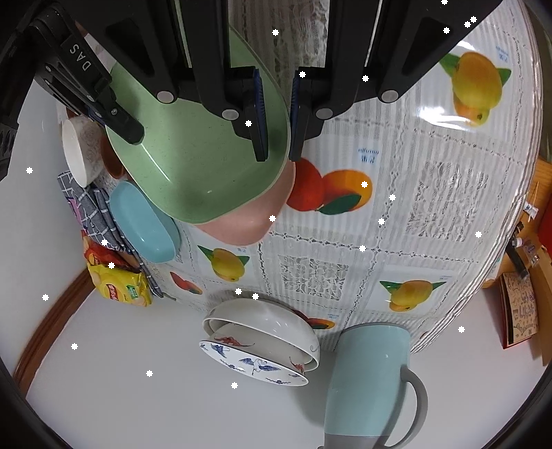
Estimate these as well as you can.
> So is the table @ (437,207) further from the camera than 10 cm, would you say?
Yes.
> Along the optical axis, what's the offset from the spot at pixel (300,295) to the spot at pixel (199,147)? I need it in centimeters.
-12 cm.
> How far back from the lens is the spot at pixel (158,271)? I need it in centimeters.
40 cm.
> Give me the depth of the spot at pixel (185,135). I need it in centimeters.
15 cm.
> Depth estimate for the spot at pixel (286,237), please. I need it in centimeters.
22 cm.
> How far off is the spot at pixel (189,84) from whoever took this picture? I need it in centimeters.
6 cm.
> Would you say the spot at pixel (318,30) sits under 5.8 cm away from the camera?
No.
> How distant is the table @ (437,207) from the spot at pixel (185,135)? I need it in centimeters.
22 cm.
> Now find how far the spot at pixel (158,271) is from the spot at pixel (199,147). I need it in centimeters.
38 cm.
